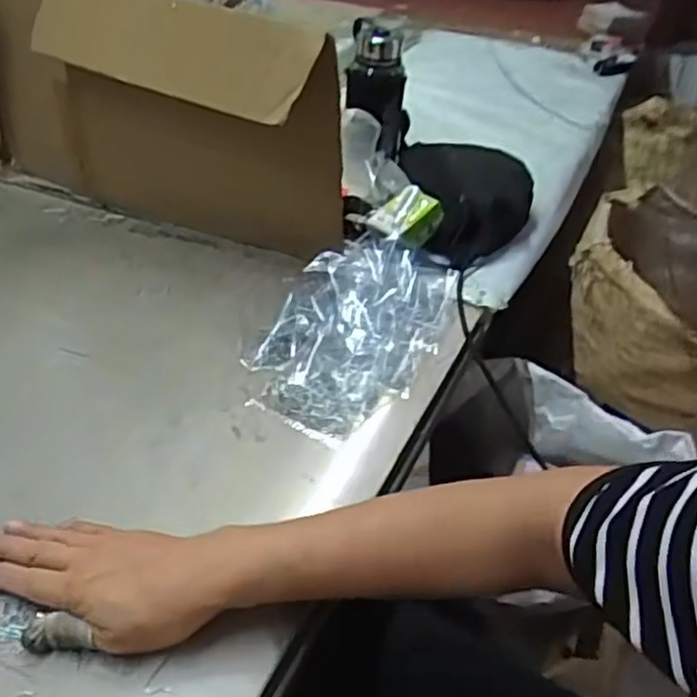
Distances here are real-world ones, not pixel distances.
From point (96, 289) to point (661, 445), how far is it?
23.83 inches

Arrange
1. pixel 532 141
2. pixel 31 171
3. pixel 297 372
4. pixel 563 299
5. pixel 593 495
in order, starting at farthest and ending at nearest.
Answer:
pixel 532 141
pixel 563 299
pixel 31 171
pixel 297 372
pixel 593 495

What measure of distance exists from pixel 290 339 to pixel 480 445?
1.231 ft

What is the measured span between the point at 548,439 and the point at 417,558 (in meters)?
0.437

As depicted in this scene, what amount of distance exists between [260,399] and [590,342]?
0.572 meters

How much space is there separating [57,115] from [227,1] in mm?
1068

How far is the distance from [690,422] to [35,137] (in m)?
0.927

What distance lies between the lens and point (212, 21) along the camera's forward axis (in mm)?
668

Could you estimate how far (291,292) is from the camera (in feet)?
2.415

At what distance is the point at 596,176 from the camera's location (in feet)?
5.068

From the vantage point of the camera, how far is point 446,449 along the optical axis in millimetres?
940

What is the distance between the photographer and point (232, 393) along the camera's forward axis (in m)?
0.627

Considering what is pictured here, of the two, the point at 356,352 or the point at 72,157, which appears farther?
the point at 72,157

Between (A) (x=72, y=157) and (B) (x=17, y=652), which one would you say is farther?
(A) (x=72, y=157)

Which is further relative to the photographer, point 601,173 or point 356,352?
point 601,173

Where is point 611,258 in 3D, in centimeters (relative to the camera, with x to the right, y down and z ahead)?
(34.9, -12.0, 94.4)

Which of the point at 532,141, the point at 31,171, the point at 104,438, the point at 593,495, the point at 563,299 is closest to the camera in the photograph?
the point at 593,495

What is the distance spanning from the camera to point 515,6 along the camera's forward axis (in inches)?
102.47

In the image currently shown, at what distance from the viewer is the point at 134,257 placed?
80.1 centimetres

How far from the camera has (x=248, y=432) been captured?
1.925ft

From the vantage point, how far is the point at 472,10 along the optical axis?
2.428m

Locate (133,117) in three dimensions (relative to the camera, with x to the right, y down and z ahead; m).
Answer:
(-0.234, -0.252, 0.770)

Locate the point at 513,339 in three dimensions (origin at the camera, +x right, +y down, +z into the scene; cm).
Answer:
(25.4, -1.3, 110.1)
